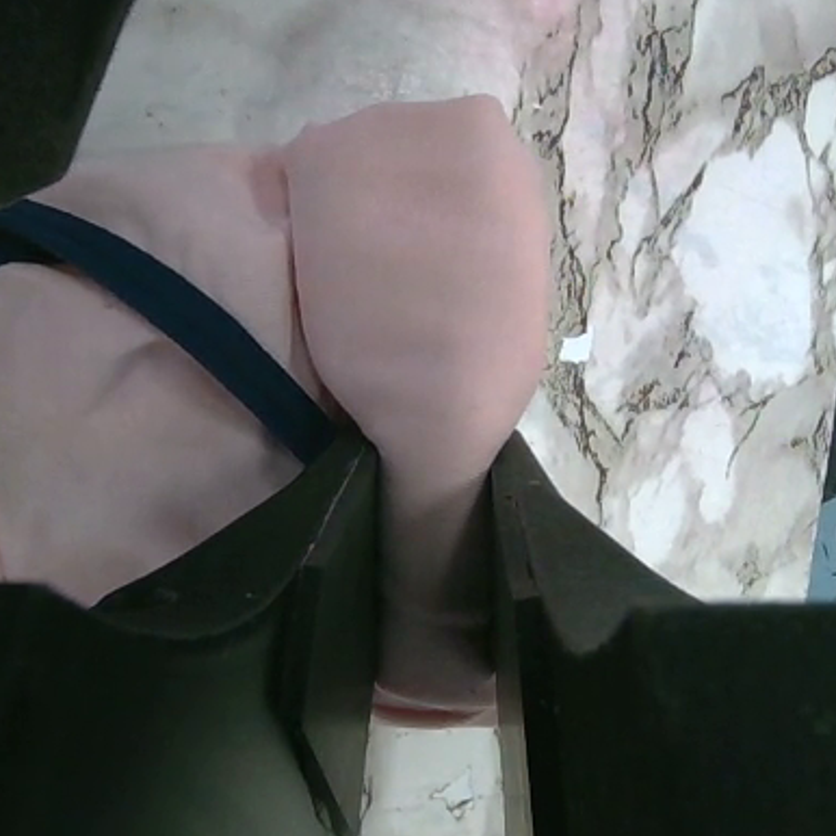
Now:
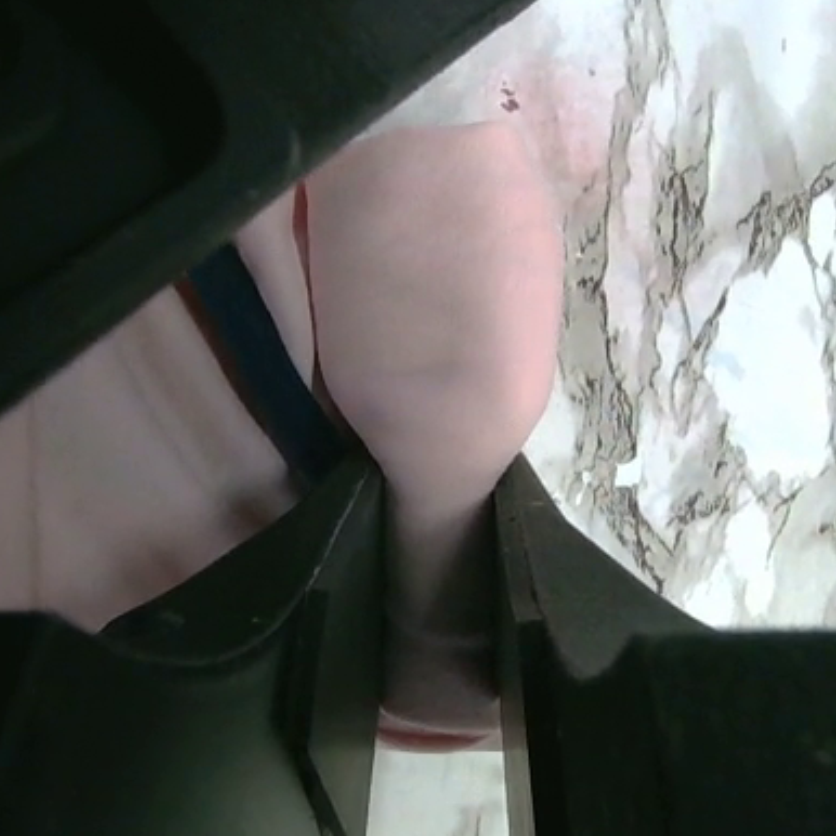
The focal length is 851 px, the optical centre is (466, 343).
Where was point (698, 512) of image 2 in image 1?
[653, 402]
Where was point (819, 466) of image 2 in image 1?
[797, 374]
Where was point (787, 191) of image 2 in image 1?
[783, 69]
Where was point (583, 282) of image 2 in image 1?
[539, 135]
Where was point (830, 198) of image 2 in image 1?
[834, 83]
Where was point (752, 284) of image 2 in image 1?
[735, 165]
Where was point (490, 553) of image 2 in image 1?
moved
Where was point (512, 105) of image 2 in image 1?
out of view
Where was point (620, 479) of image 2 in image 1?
[566, 354]
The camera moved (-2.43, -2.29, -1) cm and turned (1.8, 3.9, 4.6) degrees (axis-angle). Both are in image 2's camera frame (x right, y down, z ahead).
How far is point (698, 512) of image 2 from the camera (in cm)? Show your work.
Same point in image 1: (653, 402)
Lens distortion: small
Without the rotation = (653, 402) rotated by (-1.8, -3.9, -4.6) degrees = (599, 415)
Disparity in x = 599 - 698 = -99 px
Pixels from centre = 599 - 466 = 133 px
Depth = (focal length · move right - pixels from centre · move ahead) / disparity = (851 · (-2.43) - 133 · (-1)) / (-99) = (-2067.93 - (-133)) / (-99) = -1934.93 / (-99) = 19.5 cm
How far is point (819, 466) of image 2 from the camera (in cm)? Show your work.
Same point in image 1: (797, 374)
Lens distortion: small
Without the rotation = (797, 374) rotated by (-1.8, -3.9, -4.6) degrees = (735, 376)
Disparity in y = 376 - 466 = -90 px
Pixels from centre = 376 - 343 = 33 px
Depth = (focal length · move down - pixels from centre · move ahead) / disparity = (851 · (-2.29) - 33 · (-1)) / (-90) = (-1948.79 - (-33)) / (-90) = -1915.79 / (-90) = 21.3 cm
